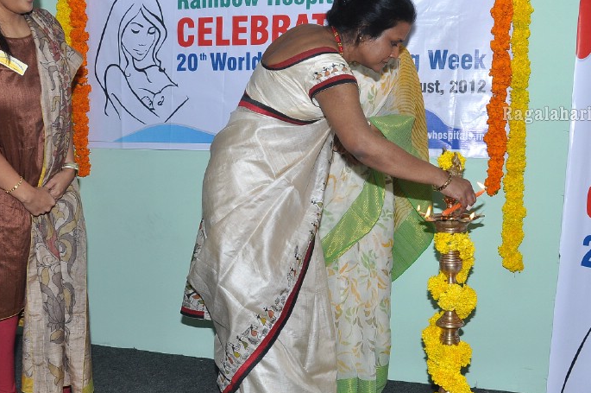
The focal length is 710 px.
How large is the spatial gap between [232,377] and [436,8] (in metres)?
1.71

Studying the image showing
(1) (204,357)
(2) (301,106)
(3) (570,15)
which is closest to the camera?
(2) (301,106)

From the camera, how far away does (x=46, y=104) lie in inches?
91.7

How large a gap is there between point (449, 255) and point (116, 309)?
1931 mm

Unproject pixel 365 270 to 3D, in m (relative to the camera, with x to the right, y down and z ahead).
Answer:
(0.26, 0.27, 2.61)

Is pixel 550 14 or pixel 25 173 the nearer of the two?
pixel 25 173

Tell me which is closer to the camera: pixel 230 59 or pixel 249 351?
pixel 249 351

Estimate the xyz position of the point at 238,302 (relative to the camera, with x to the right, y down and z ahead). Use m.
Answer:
(-0.18, 0.34, 2.27)

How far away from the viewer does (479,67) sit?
292 centimetres

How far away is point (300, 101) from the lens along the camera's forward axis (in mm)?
2228

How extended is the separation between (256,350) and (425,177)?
0.77 m

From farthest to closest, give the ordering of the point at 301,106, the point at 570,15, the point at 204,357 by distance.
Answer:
the point at 204,357 > the point at 570,15 > the point at 301,106

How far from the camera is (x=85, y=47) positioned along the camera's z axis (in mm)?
3496

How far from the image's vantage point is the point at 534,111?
9.51ft

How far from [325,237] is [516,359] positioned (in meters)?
1.10

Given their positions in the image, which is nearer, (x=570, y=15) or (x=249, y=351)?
(x=249, y=351)

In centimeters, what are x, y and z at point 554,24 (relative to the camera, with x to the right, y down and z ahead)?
(104, -69, 284)

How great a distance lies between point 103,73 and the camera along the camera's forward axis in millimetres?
3505

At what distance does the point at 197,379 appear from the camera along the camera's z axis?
3157 millimetres

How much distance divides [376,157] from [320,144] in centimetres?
26

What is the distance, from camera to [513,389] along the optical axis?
119 inches

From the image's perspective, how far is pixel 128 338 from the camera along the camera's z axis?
11.8 ft

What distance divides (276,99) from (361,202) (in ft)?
1.81
